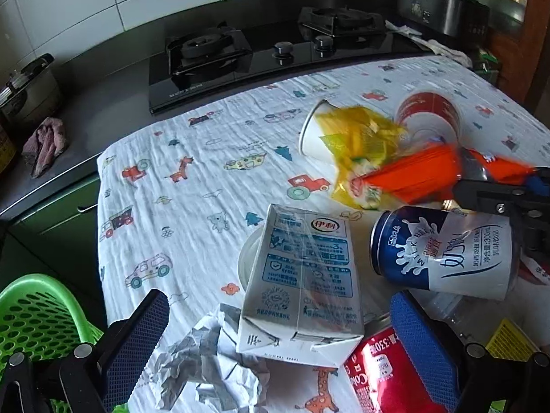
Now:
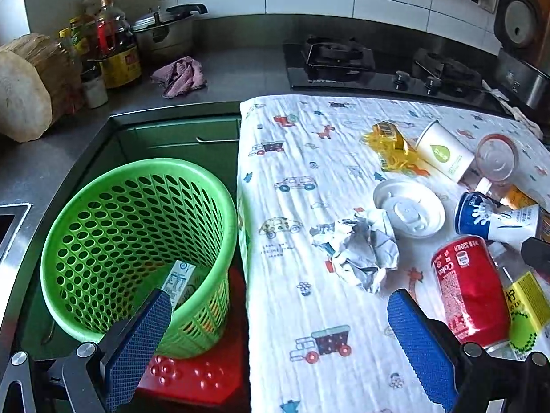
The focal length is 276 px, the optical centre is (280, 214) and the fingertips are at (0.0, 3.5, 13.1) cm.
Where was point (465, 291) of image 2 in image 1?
out of view
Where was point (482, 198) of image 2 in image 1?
[409, 227]
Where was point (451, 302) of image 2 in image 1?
out of view
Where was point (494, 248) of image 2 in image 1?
[441, 303]
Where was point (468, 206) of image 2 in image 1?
[388, 245]
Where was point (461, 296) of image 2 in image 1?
out of view
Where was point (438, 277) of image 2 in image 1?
[352, 386]
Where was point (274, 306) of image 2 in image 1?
out of view
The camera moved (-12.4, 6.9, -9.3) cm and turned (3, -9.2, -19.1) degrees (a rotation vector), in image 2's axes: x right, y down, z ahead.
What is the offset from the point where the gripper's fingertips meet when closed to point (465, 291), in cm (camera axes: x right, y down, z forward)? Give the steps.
Match in image 1: out of view, so can't triangulate
Depth by eye: about 19.4 cm
Right of the camera: about 16.2 cm
Down from the camera: about 6.7 cm
Offset = (right, down, depth) - fingertips = (16.2, 6.7, 19.4) - (0.0, 3.5, 13.1) = (16.2, 3.2, 6.3) cm
If I closed now, would that point be between the fingertips? no
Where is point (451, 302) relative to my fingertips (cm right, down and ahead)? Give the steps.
Match in image 1: out of view, so can't triangulate
Depth by eye: about 20.2 cm
Right of the camera: about 15.3 cm
Down from the camera: about 7.8 cm
Offset = (right, down, depth) - fingertips = (15.3, 7.8, 20.2) - (0.0, 3.5, 13.1) = (15.3, 4.3, 7.1) cm
If I closed now, would that point be between the fingertips? no
